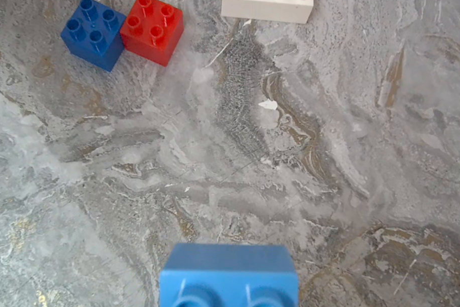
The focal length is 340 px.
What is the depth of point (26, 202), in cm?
21.1
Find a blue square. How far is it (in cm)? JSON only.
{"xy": [230, 289], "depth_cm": 8.0}
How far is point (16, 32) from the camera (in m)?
0.238
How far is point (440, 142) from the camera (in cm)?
24.1
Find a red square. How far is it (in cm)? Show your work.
Pixel: (153, 28)
Edge pixels: (127, 17), (178, 40)
Size in pixels = sqrt((178 - 127)^2 + (40 - 17)^2) = 56 px
Real size ≈ 3.5 cm
Depth = focal length * real size / size in pixels = 340 * 3.5 / 56 = 21.2 cm
